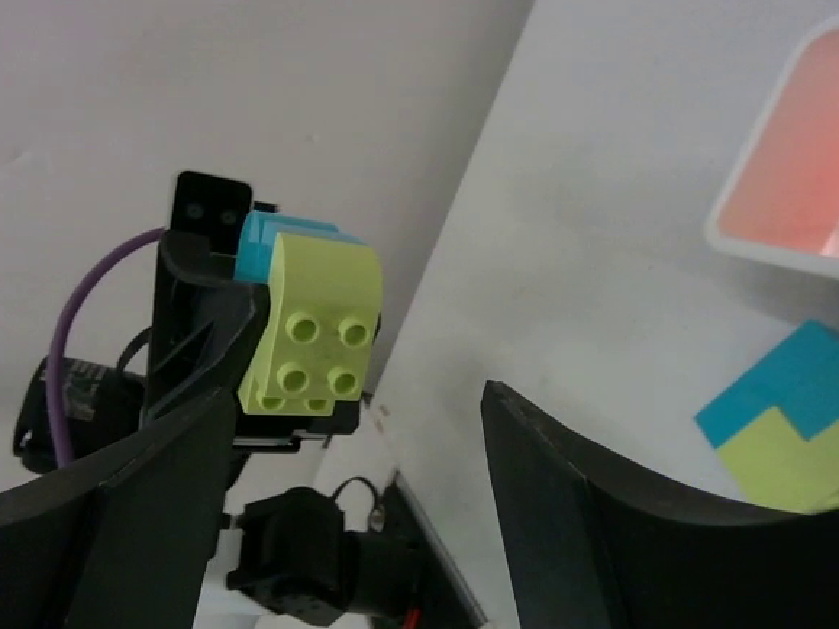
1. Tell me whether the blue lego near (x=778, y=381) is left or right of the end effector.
Right, that's it.
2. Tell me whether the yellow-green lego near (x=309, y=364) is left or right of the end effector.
Left, that's it.
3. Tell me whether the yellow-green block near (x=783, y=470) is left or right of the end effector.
Right, that's it.
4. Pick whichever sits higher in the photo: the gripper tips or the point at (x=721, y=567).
The gripper tips are higher in the photo.
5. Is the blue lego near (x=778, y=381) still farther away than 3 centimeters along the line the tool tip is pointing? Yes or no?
Yes.
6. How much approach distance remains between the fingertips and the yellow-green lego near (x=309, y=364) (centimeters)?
2.2 centimeters or so.
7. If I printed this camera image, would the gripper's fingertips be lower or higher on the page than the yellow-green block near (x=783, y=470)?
The gripper's fingertips are higher in the camera image.
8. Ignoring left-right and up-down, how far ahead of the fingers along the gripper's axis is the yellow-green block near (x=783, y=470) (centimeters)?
1.3 centimeters.
